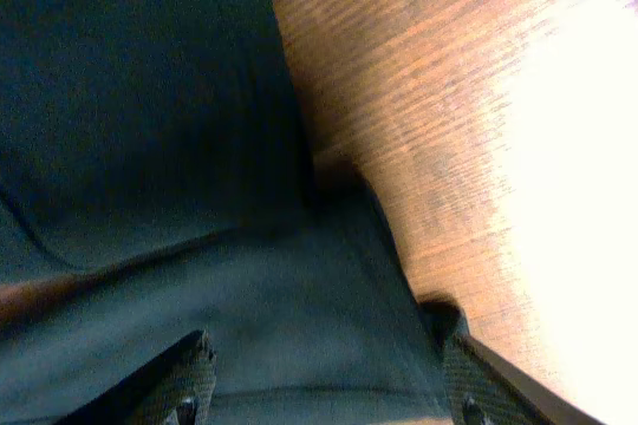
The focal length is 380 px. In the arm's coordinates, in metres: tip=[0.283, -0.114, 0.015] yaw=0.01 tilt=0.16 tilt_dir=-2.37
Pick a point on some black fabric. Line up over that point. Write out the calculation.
Black fabric: at (128, 139)
Where the gripper would land: (337, 290)
Gap right in the image ≈ -0.053 m
Gap up in the image ≈ 0.046 m
Image right, in the arm's axes = (cos(yaw), sin(yaw)) = (cos(0.01), sin(0.01)) = (1.000, 0.010)
Image up, in the arm's axes = (-sin(yaw), cos(yaw)) = (-0.010, 1.000)
Move = gap right × image right + gap up × image up = -0.053 × (1.000, 0.010) + 0.046 × (-0.010, 1.000) = (-0.053, 0.045) m
Goal = tip + move = (0.283, -0.114) + (-0.053, 0.045) = (0.230, -0.069) m
Distance to move = √((-0.053)² + 0.045²) = 0.070 m
Already lined up (within 0.02 m)? 0.070 ≥ 0.02, so no
